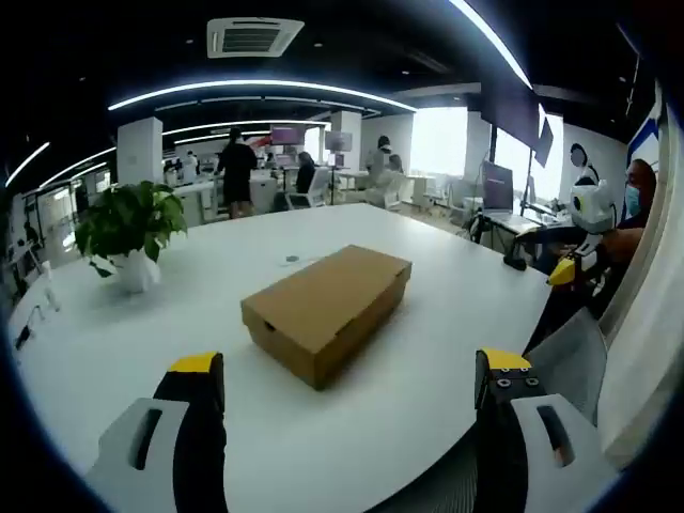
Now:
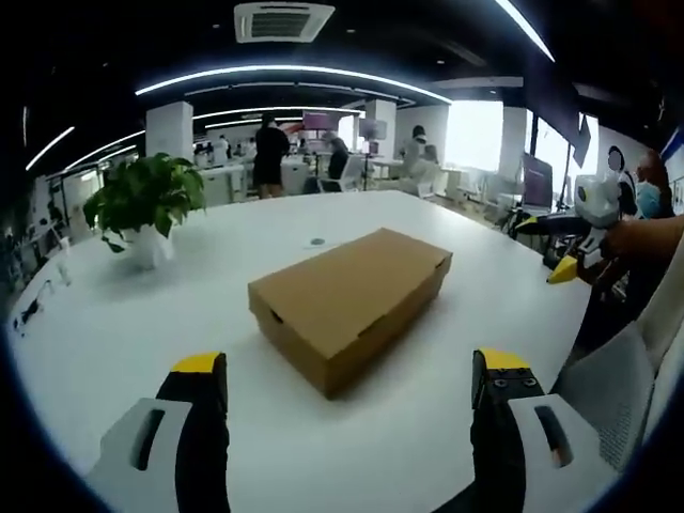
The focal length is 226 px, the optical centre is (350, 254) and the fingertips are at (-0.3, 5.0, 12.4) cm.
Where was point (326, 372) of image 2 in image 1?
[313, 366]
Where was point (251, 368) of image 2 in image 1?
[246, 373]
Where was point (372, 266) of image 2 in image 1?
[343, 279]
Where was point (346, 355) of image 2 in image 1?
[328, 350]
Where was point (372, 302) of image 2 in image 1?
[344, 308]
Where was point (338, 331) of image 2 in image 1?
[320, 331]
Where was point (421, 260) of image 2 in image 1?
[384, 270]
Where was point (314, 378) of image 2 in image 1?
[303, 374]
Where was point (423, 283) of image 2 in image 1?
[386, 290]
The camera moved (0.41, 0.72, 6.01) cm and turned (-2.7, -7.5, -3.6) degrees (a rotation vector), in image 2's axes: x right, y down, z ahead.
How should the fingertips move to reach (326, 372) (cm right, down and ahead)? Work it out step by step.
In image 1: (313, 366)
Lens distortion: small
With the camera's turn undone = (313, 366) rotated by (2.7, 7.5, 3.6) degrees = (337, 350)
Parallax in y = 350 - 372 = -22 px
Pixels from centre = 350 - 254 = 96 px
Depth = (focal length * move down - pixels from centre * move ahead) / parallax = (226 * 0.72 - 96 * 6.01) / (-22) = (162.72 - 576.96) / (-22) = -414.24 / (-22) = 18.8 cm
Right of the camera ~ -2.2 cm
Down from the camera ~ 10.9 cm
From the fingertips = (right, down, depth) - fingertips = (-2.2, 10.9, 18.8) - (-0.3, 5.0, 12.4) = (-1.9, 5.9, 6.4) cm
Between the fingers? no
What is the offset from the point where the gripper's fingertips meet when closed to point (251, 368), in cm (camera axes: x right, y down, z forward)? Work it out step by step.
In image 1: (246, 373)
Lens distortion: too large to triangulate
Depth by eye ~ 25.0 cm
Right of the camera ~ -13.0 cm
Down from the camera ~ 14.9 cm
From the fingertips = (right, down, depth) - fingertips = (-13.0, 14.9, 25.0) - (-0.3, 5.0, 12.4) = (-12.7, 9.9, 12.6) cm
Between the fingers? no
